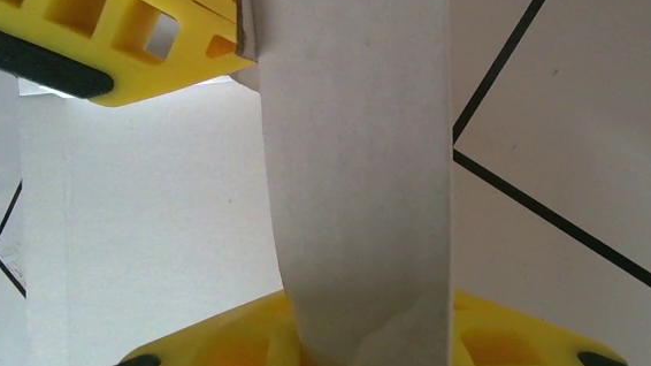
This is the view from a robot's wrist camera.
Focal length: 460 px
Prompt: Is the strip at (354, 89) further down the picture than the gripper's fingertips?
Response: No.

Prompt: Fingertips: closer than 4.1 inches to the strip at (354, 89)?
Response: Yes.

